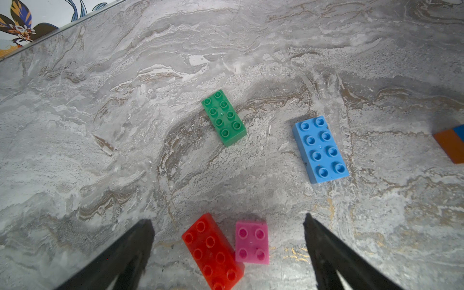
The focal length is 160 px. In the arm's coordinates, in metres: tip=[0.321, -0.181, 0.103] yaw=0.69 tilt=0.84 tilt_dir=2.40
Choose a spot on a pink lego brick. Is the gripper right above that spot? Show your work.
Pink lego brick: pixel (252, 239)
Where the gripper would land: (242, 216)
Gap right in the image: about 0.011 m
Gap up in the image: about -0.018 m
Image right, in the arm's axes = (cos(yaw), sin(yaw)) = (cos(0.69), sin(0.69)) = (0.771, 0.637)
Image up, in the arm's axes = (-sin(yaw), cos(yaw)) = (-0.637, 0.771)
Move = gap right * image right + gap up * image up = 0.011 * (0.771, 0.637) + (-0.018) * (-0.637, 0.771) = (0.020, -0.007) m
Target = tip + move = (0.321, -0.181) + (0.020, -0.007) = (0.341, -0.188) m
Length of the move = sqrt(0.020^2 + (-0.007)^2) = 0.021 m
Lined up (within 0.02 m)? 0.021 >= 0.02, so no
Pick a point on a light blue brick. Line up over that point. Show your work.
Light blue brick: pixel (321, 156)
Where the gripper would land: (242, 216)
Gap right in the image: about 0.086 m
Gap up in the image: about 0.054 m
Image right, in the arm's axes = (cos(yaw), sin(yaw)) = (cos(0.69), sin(0.69)) = (0.771, 0.637)
Image up, in the arm's axes = (-sin(yaw), cos(yaw)) = (-0.637, 0.771)
Move = gap right * image right + gap up * image up = 0.086 * (0.771, 0.637) + 0.054 * (-0.637, 0.771) = (0.032, 0.096) m
Target = tip + move = (0.321, -0.181) + (0.032, 0.096) = (0.353, -0.085) m
Length of the move = sqrt(0.032^2 + 0.096^2) = 0.101 m
Lined up before the move (within 0.02 m)? 0.101 >= 0.02, so no
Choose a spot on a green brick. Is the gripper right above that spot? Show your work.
Green brick: pixel (228, 124)
Where the gripper would land: (242, 216)
Gap right in the image: about -0.012 m
Gap up in the image: about 0.097 m
Image right, in the arm's axes = (cos(yaw), sin(yaw)) = (cos(0.69), sin(0.69)) = (0.771, 0.637)
Image up, in the arm's axes = (-sin(yaw), cos(yaw)) = (-0.637, 0.771)
Move = gap right * image right + gap up * image up = -0.012 * (0.771, 0.637) + 0.097 * (-0.637, 0.771) = (-0.071, 0.067) m
Target = tip + move = (0.321, -0.181) + (-0.071, 0.067) = (0.250, -0.114) m
Length of the move = sqrt((-0.071)^2 + 0.067^2) = 0.098 m
Lined up (within 0.02 m)? 0.098 >= 0.02, so no
